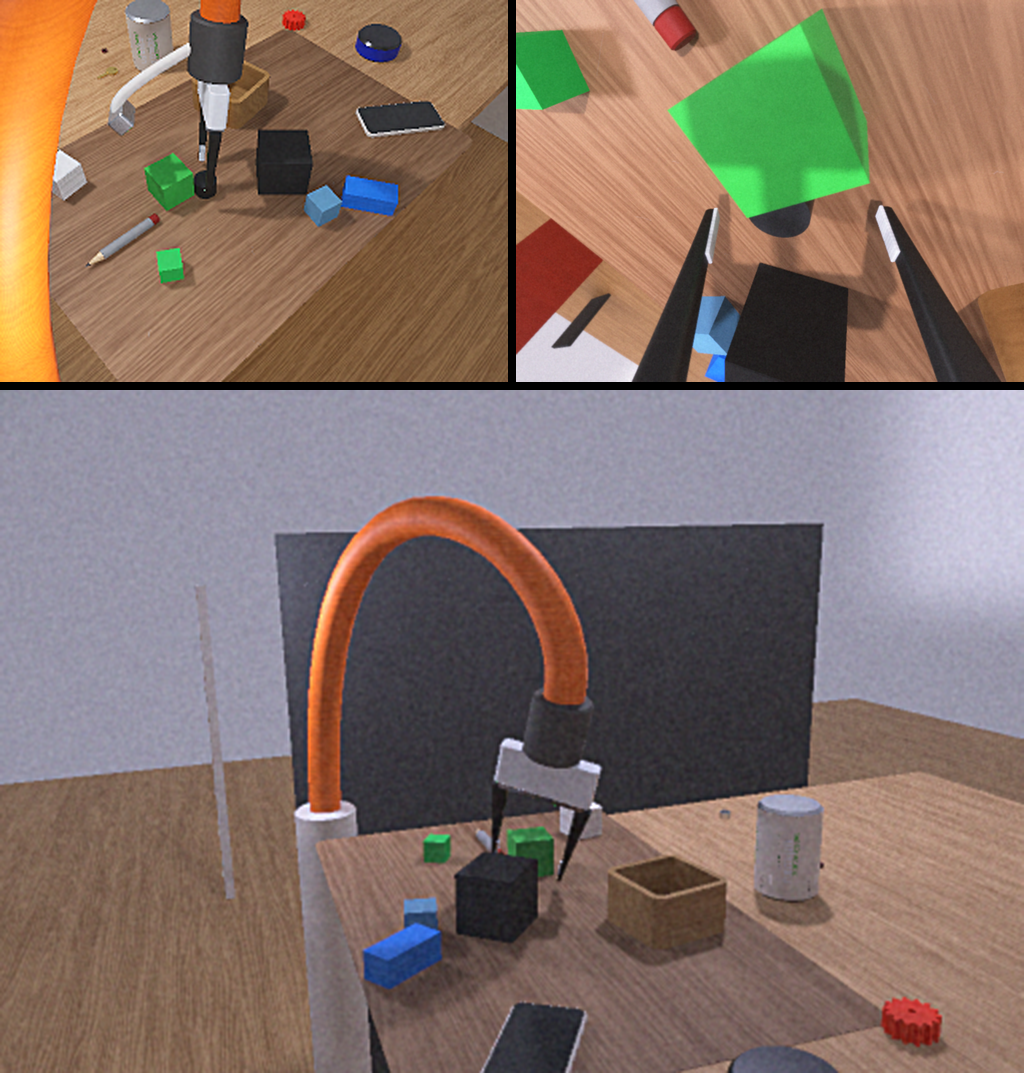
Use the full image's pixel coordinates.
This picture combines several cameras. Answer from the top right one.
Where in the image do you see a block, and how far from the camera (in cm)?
(781, 122), 8.0 cm

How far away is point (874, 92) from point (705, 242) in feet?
0.316

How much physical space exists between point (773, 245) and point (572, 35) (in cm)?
16.1

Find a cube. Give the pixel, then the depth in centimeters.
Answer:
(545, 70), 12.7 centimeters

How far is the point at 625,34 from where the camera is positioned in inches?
4.94

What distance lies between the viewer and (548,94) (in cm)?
12.9

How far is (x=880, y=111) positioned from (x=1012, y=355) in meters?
0.139

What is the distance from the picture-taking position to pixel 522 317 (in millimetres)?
1356

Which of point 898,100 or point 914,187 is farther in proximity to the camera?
point 914,187

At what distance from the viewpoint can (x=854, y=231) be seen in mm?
161

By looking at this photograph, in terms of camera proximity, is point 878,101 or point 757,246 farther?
point 757,246

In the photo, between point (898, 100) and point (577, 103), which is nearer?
point (898, 100)

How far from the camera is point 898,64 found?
10.5 centimetres

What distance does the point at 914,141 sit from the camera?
0.121 m

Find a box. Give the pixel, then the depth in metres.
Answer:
(790,331), 0.167 metres

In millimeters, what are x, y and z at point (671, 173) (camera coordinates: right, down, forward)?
(-63, -11, 172)

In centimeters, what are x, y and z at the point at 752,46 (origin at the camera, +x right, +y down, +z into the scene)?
(-0.7, -6.1, 11.5)

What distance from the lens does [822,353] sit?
0.520 feet

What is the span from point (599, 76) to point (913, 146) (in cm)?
16.1

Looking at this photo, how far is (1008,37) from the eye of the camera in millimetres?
92
